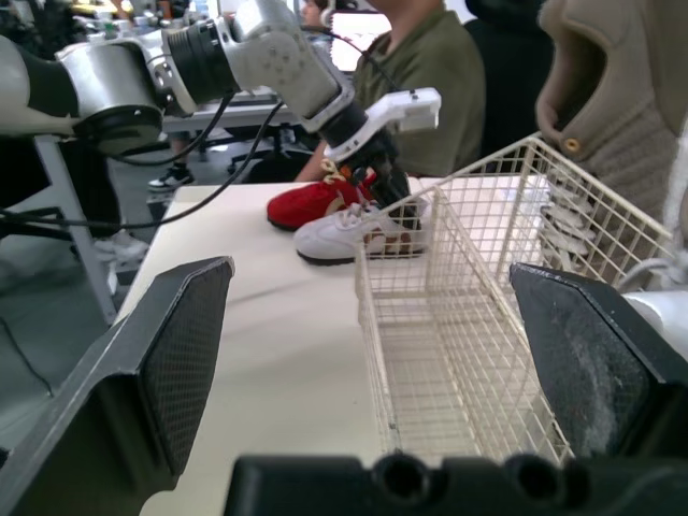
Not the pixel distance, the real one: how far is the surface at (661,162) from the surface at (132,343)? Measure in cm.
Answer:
29 centimetres
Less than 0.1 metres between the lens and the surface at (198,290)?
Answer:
yes
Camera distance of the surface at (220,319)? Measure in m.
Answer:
0.09 metres
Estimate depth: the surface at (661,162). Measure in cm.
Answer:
25 centimetres
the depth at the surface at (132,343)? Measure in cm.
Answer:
6 centimetres
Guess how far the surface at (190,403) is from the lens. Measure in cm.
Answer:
7 centimetres
